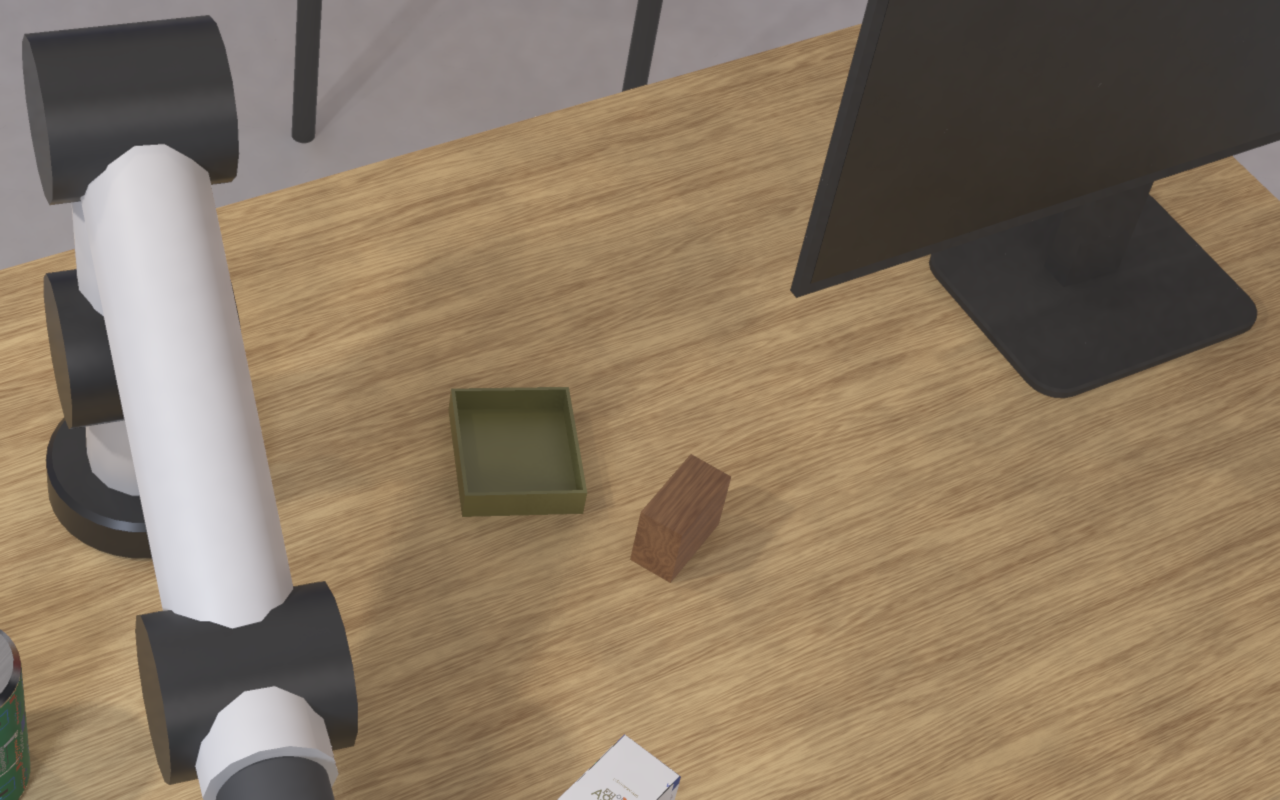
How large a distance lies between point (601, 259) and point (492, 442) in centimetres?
20.9

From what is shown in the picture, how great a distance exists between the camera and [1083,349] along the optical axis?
1720 millimetres

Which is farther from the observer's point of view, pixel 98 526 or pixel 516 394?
pixel 516 394

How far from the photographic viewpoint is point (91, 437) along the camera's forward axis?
4.756 feet

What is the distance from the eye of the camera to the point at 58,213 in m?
2.597

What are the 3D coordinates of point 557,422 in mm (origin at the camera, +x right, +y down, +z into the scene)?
(-57, 16, 1604)

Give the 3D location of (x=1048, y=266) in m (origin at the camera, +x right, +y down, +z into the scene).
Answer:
(0.314, -0.103, 1.771)

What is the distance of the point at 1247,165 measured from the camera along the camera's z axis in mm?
2961

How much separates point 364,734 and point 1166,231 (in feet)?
2.599

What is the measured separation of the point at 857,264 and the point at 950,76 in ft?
0.524

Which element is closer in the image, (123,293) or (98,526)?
(123,293)

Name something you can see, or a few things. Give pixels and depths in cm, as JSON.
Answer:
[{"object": "block", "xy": [680, 518], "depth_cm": 149.9}, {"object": "monitor", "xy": [1039, 144], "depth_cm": 158.3}]

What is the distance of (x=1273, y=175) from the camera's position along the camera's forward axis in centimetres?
295.5

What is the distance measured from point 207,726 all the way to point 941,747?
1.591 ft

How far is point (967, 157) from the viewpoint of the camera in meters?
1.548

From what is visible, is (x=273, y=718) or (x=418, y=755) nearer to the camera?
(x=273, y=718)

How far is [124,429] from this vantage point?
1422mm

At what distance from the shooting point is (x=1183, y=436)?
5.535 ft
